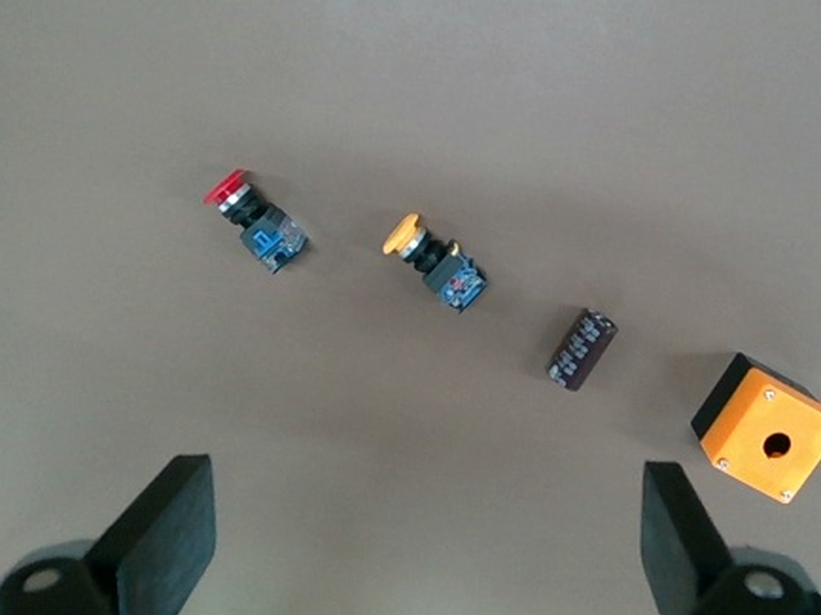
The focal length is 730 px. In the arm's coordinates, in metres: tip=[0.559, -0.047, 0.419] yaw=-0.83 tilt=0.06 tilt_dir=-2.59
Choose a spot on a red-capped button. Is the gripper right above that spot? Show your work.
Red-capped button: pixel (256, 226)
Going straight down, the gripper lands at: (470, 194)
Offset right in the picture ≈ -0.160 m
Offset up in the picture ≈ -0.016 m
Picture right, in the arm's axes = (cos(yaw), sin(yaw)) = (cos(-0.83), sin(-0.83)) = (0.675, -0.738)
Picture up, in the arm's axes = (-sin(yaw), cos(yaw)) = (0.738, 0.675)
Move = offset right · picture right + offset up · picture up = -0.160 · (0.675, -0.738) + (-0.016) · (0.738, 0.675) = (-0.120, 0.107) m
Goal = tip + move = (0.559, -0.047) + (-0.120, 0.107) = (0.439, 0.060) m
Length of the move = √((-0.120)² + 0.107²) = 0.161 m
Lined up (within 0.02 m)? 0.161 ≥ 0.02, so no
